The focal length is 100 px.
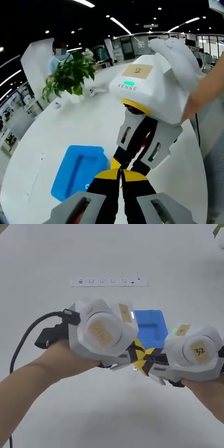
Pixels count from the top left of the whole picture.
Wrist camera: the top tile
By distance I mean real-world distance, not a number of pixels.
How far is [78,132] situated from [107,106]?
0.192 metres

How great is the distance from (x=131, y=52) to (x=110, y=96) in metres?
5.045

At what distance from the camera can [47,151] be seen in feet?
1.189

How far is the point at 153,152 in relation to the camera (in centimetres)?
10.8

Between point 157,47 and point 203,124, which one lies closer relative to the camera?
point 157,47

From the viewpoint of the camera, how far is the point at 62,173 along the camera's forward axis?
8.28 inches

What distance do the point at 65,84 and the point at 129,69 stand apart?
0.548 metres

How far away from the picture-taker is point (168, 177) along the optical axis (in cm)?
16.1

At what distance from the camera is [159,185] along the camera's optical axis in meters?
0.154

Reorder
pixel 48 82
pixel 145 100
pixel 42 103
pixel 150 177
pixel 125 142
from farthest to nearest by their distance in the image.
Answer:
1. pixel 42 103
2. pixel 48 82
3. pixel 150 177
4. pixel 125 142
5. pixel 145 100

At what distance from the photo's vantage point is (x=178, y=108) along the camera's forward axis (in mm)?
68

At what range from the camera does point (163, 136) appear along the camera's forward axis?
0.335 feet

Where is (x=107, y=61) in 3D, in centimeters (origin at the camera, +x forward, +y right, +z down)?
(163.8, -10.6, -91.5)

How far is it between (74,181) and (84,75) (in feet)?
1.823

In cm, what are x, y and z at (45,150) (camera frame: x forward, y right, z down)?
(37.2, -33.0, 17.4)

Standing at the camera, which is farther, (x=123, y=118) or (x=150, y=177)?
(x=123, y=118)

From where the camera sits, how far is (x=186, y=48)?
45 millimetres
